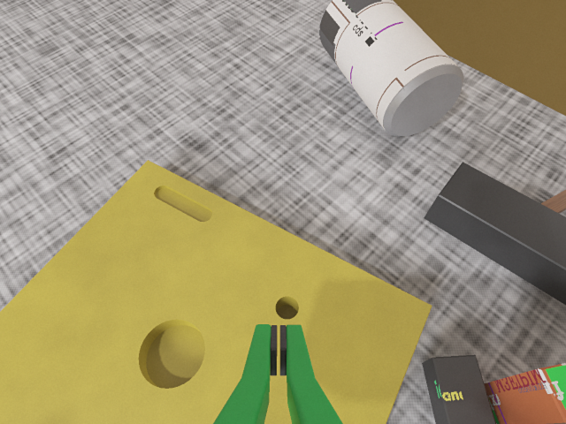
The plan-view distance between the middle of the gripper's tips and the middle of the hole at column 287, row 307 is 4 cm.
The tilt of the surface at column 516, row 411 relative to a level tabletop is 90 degrees.
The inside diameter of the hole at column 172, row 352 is 4 cm.
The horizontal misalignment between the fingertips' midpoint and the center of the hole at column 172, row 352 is 6 cm.
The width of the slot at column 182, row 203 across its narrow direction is 1 cm.
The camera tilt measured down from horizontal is 59 degrees.
